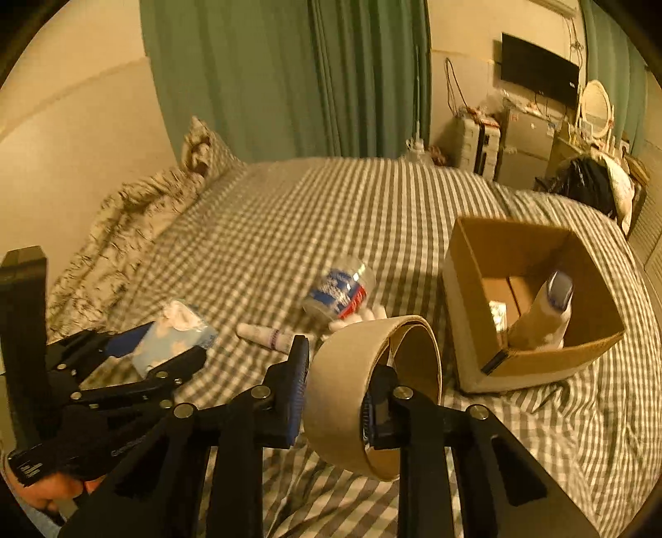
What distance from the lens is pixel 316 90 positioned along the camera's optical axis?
174.2 centimetres

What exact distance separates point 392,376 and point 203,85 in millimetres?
1224

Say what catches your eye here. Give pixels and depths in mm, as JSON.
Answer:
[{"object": "capped tube", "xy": [546, 315], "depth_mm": 175}, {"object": "blue label", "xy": [339, 292], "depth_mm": 309}, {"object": "white tube", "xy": [265, 335], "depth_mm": 325}, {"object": "cardboard box", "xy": [534, 364], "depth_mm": 163}, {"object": "tape roll", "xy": [352, 393], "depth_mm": 89}]

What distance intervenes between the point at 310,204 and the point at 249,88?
3.413 ft

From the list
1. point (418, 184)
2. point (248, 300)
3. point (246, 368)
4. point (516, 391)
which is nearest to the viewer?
point (516, 391)

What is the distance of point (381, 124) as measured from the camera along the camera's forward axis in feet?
6.101

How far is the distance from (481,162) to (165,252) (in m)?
1.822

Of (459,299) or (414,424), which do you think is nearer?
(414,424)

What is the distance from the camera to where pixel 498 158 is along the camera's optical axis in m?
1.370

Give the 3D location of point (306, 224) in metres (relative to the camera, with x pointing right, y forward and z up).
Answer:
(-0.044, 0.466, 0.098)

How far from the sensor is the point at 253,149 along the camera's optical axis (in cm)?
119.3

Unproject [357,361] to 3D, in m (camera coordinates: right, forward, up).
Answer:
(0.011, 0.097, -0.033)

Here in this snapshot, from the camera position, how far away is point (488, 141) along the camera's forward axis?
127.2 cm

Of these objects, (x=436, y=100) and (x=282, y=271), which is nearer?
(x=282, y=271)

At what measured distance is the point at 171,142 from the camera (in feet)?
2.259

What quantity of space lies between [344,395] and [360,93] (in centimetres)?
227.7

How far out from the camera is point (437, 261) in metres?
0.378

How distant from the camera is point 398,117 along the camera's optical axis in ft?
5.887
